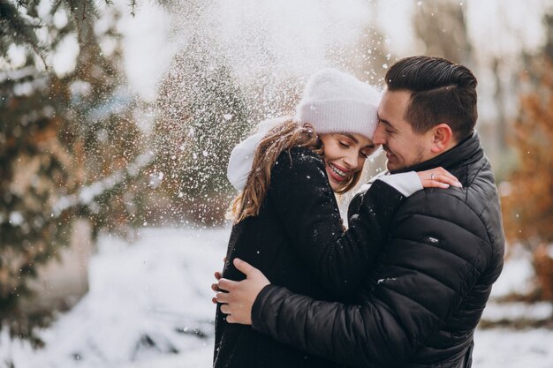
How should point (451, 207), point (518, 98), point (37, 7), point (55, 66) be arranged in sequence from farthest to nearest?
point (518, 98) > point (55, 66) > point (37, 7) > point (451, 207)

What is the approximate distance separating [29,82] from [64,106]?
0.35 meters

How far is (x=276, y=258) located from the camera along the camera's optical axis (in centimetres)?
179

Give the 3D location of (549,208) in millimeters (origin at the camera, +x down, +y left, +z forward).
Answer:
(275, -3031, 6598)

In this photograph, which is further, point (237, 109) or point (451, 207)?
point (237, 109)

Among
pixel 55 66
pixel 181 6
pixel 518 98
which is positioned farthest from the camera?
pixel 518 98

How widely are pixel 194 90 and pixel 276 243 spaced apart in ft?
9.08

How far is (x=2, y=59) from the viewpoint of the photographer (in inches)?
109

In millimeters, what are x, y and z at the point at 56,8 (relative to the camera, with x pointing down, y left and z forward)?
(-671, 841, 2264)

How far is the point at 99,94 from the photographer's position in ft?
17.6

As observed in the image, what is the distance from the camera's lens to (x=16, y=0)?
2.32 meters

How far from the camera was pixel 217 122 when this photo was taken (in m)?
4.68

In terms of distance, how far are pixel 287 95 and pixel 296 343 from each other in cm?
211

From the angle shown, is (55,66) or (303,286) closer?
(303,286)

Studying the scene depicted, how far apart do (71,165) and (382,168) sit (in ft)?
10.7

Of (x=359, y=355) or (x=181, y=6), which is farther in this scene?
(x=181, y=6)

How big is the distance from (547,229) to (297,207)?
5.73 meters

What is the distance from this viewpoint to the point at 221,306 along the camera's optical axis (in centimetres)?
185

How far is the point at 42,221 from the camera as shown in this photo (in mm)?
5508

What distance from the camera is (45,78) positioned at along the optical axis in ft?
17.4

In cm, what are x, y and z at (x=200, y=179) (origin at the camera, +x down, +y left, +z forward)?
(-5, 78, 612)

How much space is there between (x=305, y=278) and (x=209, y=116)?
3.06 meters

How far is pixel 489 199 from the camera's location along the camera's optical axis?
1.70 metres
